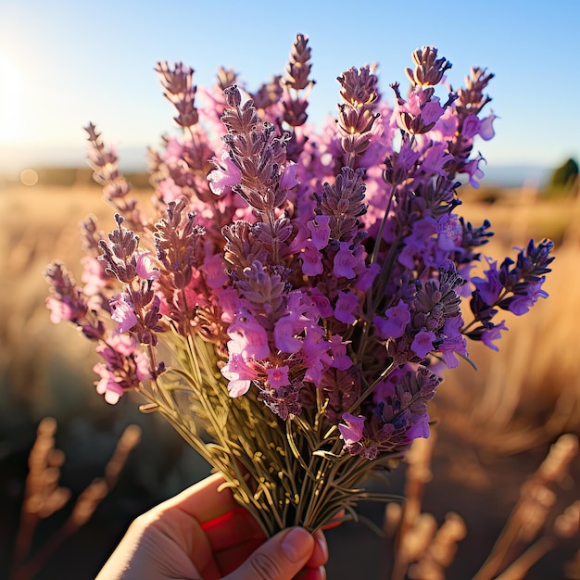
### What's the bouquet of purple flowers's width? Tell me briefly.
The bouquet of purple flowers has a width of 24.0 centimeters.

